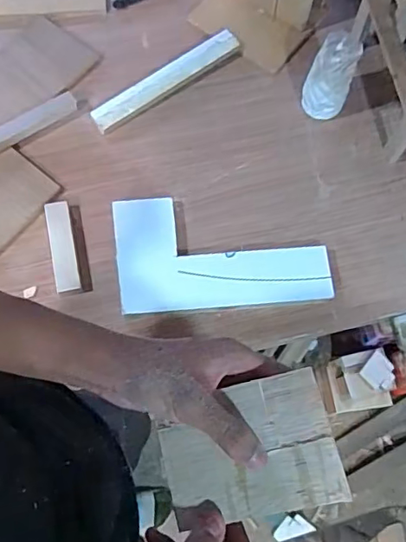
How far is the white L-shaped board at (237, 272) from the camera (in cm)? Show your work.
Opposite edges: (115, 265), (328, 251)
Real size ≈ 30.0 cm
Size in the image = √((328 − 115)² + (265 − 251)²) = 213 px
Focal length ≈ 530 px
Distance = focal length × real size ÷ size in the image = 530 × 30.0 ÷ 213 = 74.6 cm
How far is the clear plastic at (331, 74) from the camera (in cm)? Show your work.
Opposite edges: (346, 30), (314, 120)
Real size ≈ 14.1 cm
Size in the image = √((346 − 314)² + (120 − 30)²) = 96 px
Distance = focal length × real size ÷ size in the image = 530 × 14.1 ÷ 96 = 77.8 cm
